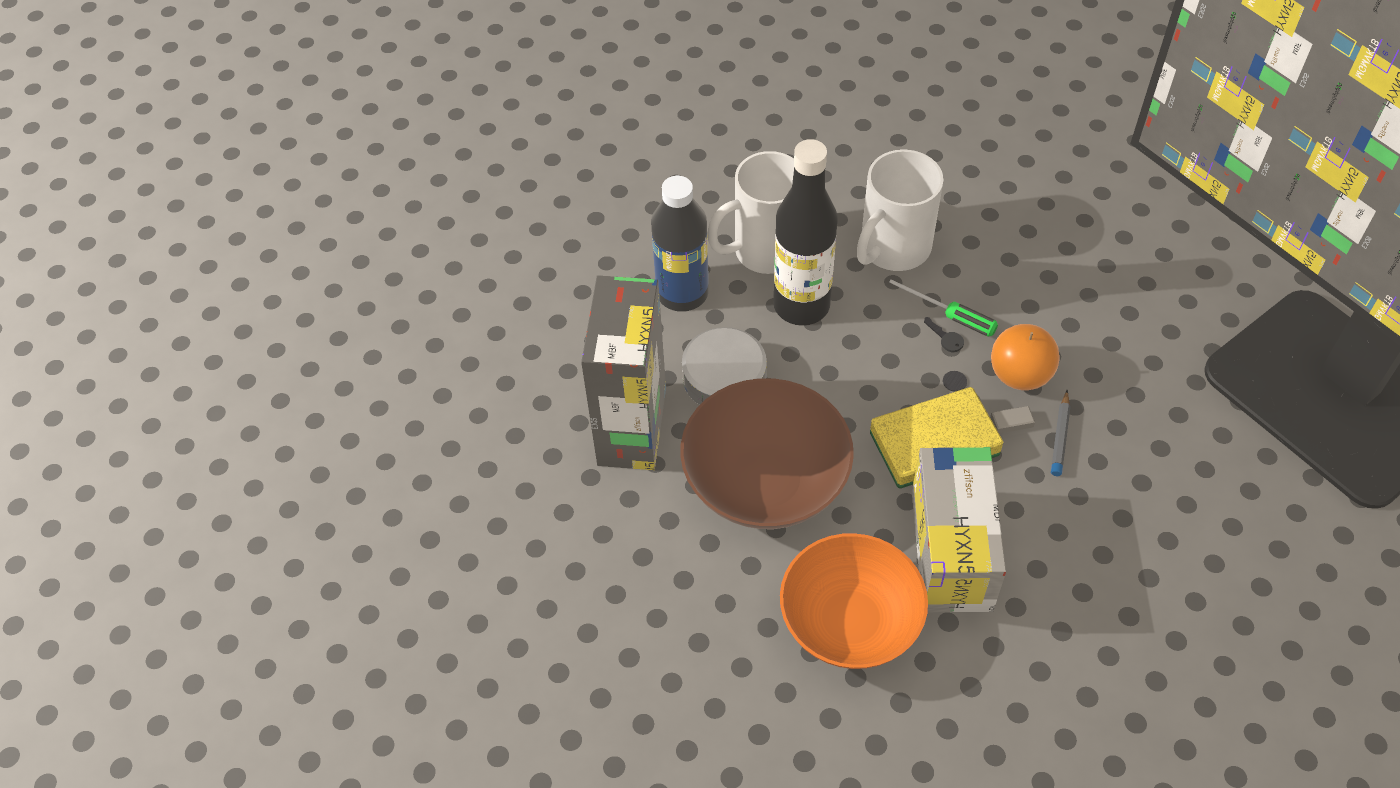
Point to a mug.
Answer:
[900,224]

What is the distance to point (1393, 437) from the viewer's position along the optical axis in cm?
144.6

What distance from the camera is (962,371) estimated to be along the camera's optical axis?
1.512 meters

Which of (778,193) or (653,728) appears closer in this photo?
(653,728)

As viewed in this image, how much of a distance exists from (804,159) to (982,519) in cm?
36.5

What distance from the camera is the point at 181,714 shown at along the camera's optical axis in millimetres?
1325

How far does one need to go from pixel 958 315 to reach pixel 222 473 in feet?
2.484

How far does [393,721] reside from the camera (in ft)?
4.322

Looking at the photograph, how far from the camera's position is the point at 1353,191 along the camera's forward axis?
131.4 centimetres

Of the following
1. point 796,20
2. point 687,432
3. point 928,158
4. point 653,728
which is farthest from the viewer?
point 796,20

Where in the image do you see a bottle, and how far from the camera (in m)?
[680, 247], 1.473 m

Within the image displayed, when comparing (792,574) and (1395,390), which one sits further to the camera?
(1395,390)

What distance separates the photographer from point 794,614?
1344mm

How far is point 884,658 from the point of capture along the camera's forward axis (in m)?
1.314

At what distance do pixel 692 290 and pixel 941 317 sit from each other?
262mm

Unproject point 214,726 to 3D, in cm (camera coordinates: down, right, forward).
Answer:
(29.5, -43.1, 131.8)

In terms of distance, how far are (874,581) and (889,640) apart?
60mm

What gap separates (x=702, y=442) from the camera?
1.438 meters

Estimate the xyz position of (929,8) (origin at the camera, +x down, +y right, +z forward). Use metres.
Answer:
(-0.469, 0.279, 1.808)
